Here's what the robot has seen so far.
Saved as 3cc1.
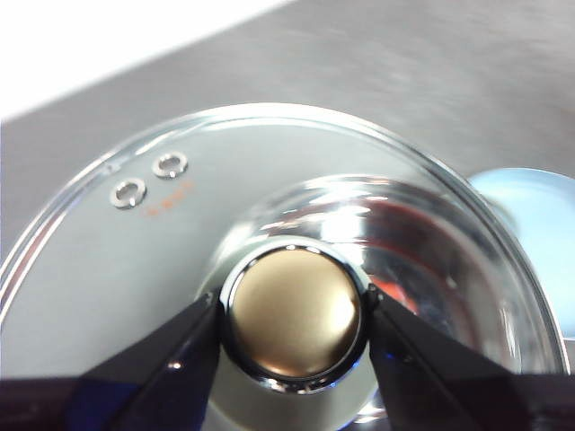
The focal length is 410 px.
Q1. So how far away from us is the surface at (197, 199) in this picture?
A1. 209 millimeters

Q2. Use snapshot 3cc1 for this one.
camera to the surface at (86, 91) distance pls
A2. 691 millimeters

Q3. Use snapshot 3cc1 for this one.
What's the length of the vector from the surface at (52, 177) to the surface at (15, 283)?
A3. 479 millimeters

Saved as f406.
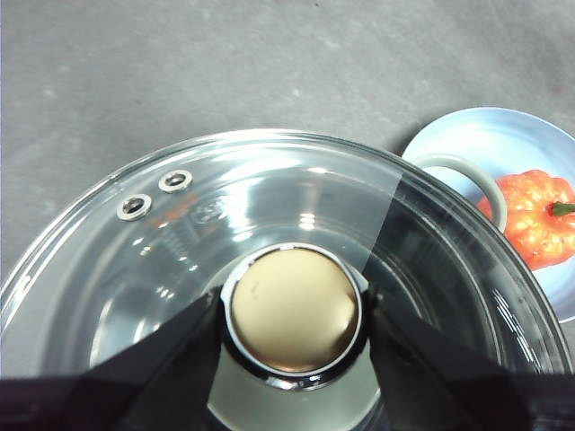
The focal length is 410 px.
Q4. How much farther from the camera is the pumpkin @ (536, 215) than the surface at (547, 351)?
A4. 147 millimeters

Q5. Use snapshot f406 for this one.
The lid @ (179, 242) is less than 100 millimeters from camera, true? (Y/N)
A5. N

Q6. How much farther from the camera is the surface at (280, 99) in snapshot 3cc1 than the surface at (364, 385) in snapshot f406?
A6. 506 millimeters

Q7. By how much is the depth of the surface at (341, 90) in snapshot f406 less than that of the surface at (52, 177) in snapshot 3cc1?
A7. 174 millimeters

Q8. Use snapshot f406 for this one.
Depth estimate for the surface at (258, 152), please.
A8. 225 millimeters

